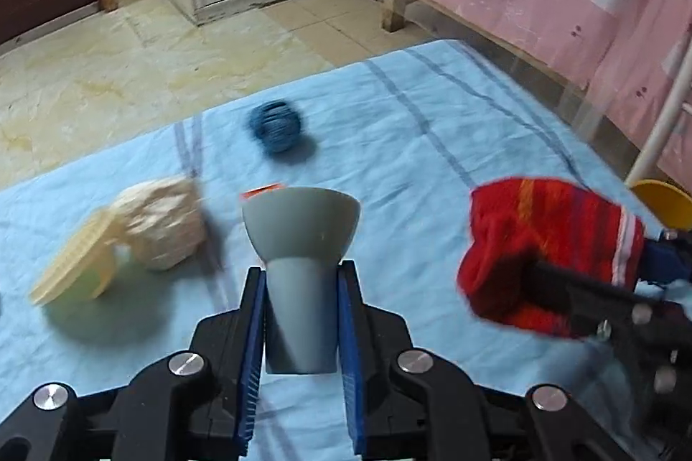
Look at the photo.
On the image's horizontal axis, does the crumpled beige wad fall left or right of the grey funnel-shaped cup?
Left.
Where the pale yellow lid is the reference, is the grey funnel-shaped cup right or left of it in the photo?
Right.
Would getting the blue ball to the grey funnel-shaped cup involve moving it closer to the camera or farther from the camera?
Closer.
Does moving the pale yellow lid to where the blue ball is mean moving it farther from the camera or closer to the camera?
Farther.
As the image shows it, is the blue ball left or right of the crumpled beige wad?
Right.
